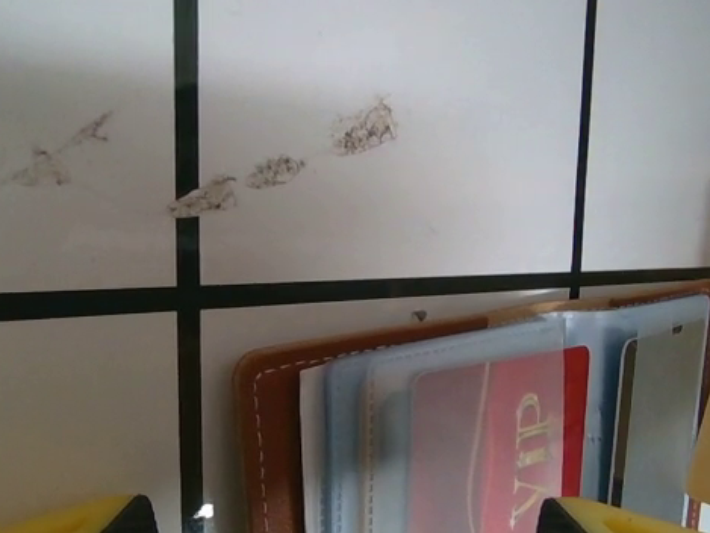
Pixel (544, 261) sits 5.7 inches from the camera.
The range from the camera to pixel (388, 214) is 4.6 inches.
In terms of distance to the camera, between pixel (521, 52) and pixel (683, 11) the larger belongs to pixel (683, 11).
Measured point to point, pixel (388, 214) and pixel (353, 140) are 0.6 inches apart.
